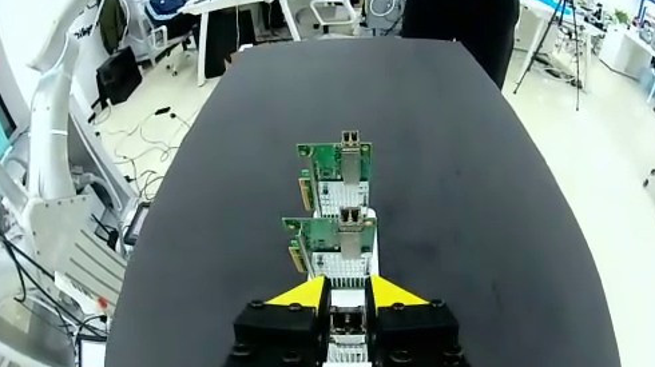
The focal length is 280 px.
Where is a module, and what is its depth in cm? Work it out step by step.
Pixel: (336, 178)
Endpoints: (301, 176), (369, 172)
Size in pixels = sqrt((369 - 301)**2 + (176 - 172)**2) = 68 px
True size ~ 6.4 cm
Distance from the camera = focal length * true size / size in pixels = 280 * 6.4 / 68 = 26.4 cm
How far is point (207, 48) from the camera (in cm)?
205.1
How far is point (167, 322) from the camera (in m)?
0.260
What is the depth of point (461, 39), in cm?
87.4
